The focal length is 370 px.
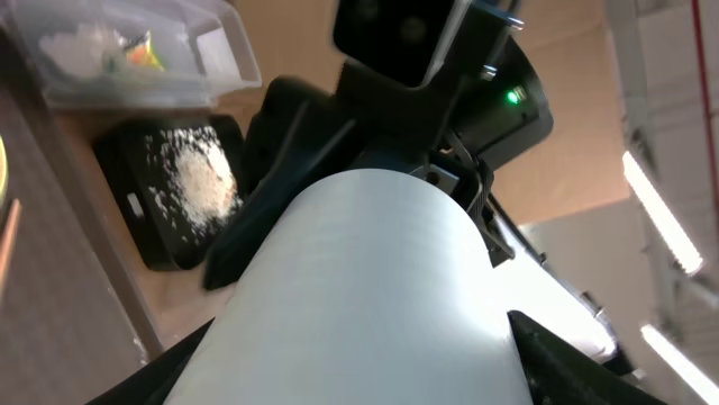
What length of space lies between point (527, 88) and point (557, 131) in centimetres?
73.6

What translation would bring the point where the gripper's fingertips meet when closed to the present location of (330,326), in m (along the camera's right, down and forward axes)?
(-0.004, -0.012, -0.033)

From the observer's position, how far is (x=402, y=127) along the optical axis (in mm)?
158

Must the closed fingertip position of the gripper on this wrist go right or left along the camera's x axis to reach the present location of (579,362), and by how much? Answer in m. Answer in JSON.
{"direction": "right", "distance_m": 0.042}

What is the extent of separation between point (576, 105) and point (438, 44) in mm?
828

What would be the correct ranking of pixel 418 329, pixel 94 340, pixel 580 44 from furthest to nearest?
pixel 580 44 > pixel 94 340 > pixel 418 329

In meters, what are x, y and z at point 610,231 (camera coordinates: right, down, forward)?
(2.112, 0.238, 3.073)

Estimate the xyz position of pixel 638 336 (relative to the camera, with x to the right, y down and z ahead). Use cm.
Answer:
(250.4, 121.0, 326.6)

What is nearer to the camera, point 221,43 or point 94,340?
point 94,340

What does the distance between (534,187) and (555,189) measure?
0.161 ft

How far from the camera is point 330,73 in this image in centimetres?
86.5

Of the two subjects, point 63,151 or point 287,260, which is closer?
point 287,260

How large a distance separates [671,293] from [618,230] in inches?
28.99

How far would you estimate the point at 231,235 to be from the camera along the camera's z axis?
8.8cm

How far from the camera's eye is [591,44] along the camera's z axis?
765mm

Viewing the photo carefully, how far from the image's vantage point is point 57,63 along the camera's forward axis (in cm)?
35.7

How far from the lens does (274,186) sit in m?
0.102

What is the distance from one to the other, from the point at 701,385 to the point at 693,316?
70.9cm

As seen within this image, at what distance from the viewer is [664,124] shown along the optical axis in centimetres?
271.1

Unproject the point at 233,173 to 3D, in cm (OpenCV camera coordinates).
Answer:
(-22.7, -5.1, 64.1)

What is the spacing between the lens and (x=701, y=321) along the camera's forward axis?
3.101 metres

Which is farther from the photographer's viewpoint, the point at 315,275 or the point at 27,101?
the point at 27,101

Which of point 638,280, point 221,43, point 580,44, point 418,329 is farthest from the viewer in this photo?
point 638,280

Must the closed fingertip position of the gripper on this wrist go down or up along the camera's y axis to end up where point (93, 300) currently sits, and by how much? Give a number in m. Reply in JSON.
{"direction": "down", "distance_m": 0.060}

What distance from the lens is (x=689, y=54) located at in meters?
2.562

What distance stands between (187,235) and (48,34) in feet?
0.862

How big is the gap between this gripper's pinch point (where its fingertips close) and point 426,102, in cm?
9.8
